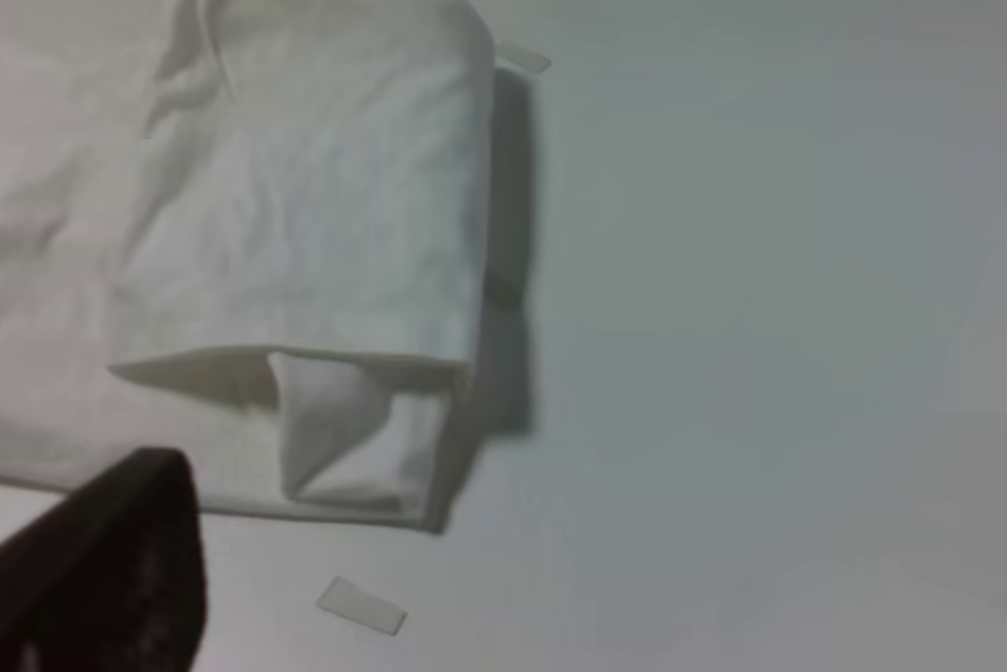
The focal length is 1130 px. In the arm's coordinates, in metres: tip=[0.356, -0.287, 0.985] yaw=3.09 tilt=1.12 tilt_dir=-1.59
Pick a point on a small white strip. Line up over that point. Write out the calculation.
Small white strip: at (343, 597)
Going straight down, the gripper lands: below the picture
Offset right in the picture ≈ -0.100 m
Offset up in the picture ≈ 0.105 m
Picture right, in the arm's axes = (cos(yaw), sin(yaw)) = (cos(3.09), sin(3.09)) = (-0.999, 0.052)
Picture up, in the arm's axes = (-sin(yaw), cos(yaw)) = (-0.052, -0.999)
Move = offset right × picture right + offset up × picture up = -0.100 × (-0.999, 0.052) + 0.105 × (-0.052, -0.999) = (0.094, -0.110) m
New position = tip + move = (0.356, -0.287) + (0.094, -0.110) = (0.450, -0.397) m
Distance to move = √(0.094² + (-0.110)²) = 0.145 m
Lined up before the move (within 0.02 m)? 0.145 ≥ 0.02, so no
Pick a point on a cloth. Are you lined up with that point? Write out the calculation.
Cloth: at (305, 234)
Going straight down, the gripper lands: below the picture
Offset right in the picture ≈ -0.128 m
Offset up in the picture ≈ 0.239 m
Picture right, in the arm's axes = (cos(yaw), sin(yaw)) = (cos(3.09), sin(3.09)) = (-0.999, 0.052)
Picture up, in the arm's axes = (-sin(yaw), cos(yaw)) = (-0.052, -0.999)
Move = offset right × picture right + offset up × picture up = -0.128 × (-0.999, 0.052) + 0.239 × (-0.052, -0.999) = (0.115, -0.245) m
New position = tip + move = (0.356, -0.287) + (0.115, -0.245) = (0.471, -0.532) m
Distance to move = √(0.115² + (-0.245)²) = 0.271 m
Lined up (within 0.02 m)? 0.271 ≥ 0.02, so no
